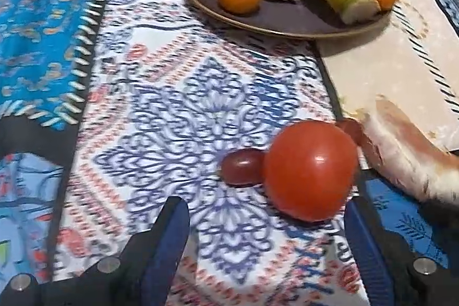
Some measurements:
> If the small dark reddish fruit at pixel column 242, row 167 were nudged slightly to the left in the image, would the gap between it and the red tomato at pixel column 312, row 159 in the photo shrink?
No.
> Which side of the image is free of the red tomato at pixel column 312, row 159, right or left?
Left.
